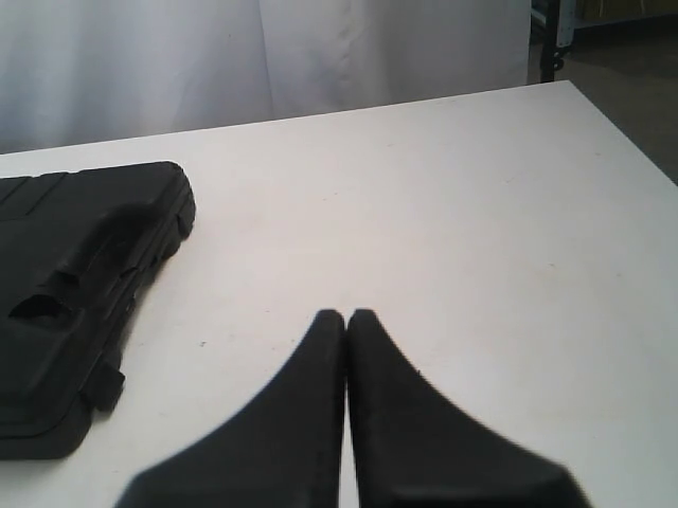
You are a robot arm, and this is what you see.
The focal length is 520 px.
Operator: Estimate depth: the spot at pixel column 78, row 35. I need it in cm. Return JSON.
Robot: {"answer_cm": 75.3}
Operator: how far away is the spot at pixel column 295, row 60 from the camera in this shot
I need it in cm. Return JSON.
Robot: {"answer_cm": 75.5}
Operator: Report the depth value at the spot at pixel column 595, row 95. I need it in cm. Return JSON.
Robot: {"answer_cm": 202.3}
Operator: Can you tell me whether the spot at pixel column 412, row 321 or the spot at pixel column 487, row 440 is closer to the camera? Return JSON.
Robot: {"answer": "spot at pixel column 487, row 440"}
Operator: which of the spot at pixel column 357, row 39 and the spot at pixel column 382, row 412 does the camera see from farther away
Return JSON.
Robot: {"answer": "spot at pixel column 357, row 39"}
